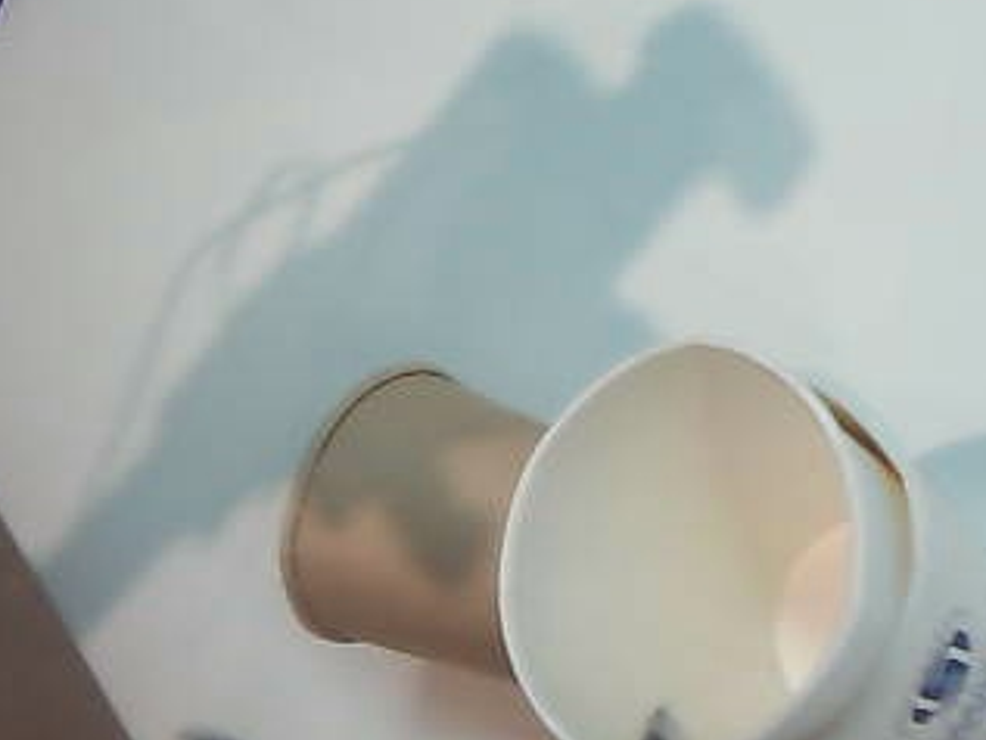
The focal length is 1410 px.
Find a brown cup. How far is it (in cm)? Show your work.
Pixel: (405, 486)
Edges: (390, 648), (429, 367)
Apparent size = √((429 - 390)² + (648 - 367)²) = 284 px
Real size ≈ 7.2 cm
Depth = focal length × real size / apparent size = 1410 × 7.2 / 284 = 35.7 cm
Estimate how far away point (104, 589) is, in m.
0.508
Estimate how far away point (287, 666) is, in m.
0.439
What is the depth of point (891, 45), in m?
0.395
